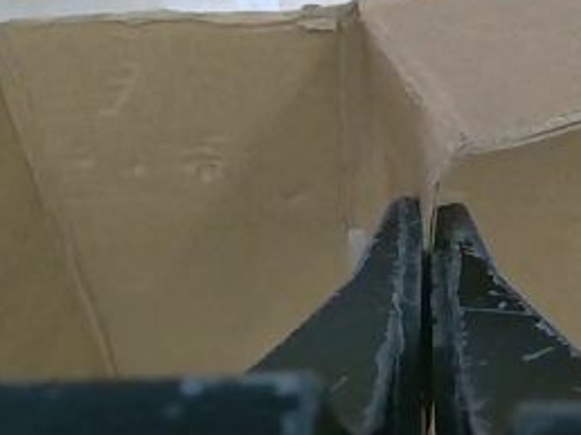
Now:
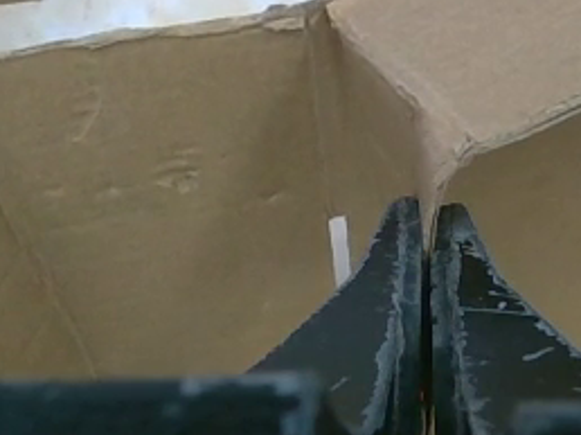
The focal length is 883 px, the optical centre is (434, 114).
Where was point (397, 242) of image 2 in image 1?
on the gripper
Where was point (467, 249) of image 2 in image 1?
on the gripper
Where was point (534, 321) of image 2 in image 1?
on the gripper
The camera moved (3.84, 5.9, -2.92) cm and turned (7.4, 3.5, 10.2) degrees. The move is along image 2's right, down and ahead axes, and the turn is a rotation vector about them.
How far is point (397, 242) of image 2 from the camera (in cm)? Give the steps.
Match in image 1: it moves with the camera, so can't triangulate
Depth: about 12.4 cm
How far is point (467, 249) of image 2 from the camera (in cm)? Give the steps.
Match in image 1: it moves with the camera, so can't triangulate
Depth: about 12.2 cm
